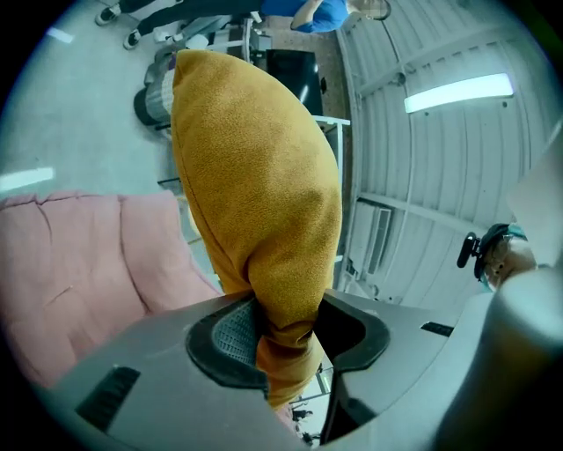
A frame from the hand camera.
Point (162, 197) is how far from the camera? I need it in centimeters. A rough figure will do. 29
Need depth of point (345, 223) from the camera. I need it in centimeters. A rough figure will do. 268
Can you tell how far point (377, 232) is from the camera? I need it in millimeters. 1991
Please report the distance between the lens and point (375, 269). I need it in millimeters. 2162
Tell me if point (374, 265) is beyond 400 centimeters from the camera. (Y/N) N.
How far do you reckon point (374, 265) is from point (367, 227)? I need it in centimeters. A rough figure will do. 73
